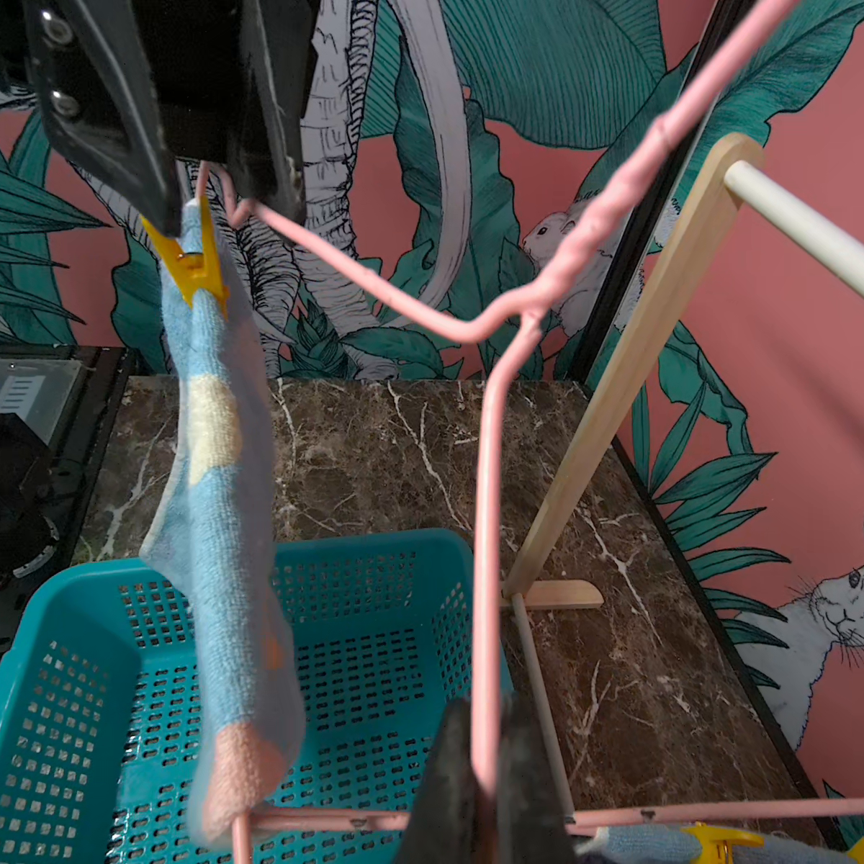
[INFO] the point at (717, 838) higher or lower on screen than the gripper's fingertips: lower
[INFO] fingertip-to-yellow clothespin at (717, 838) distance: 21.8 cm
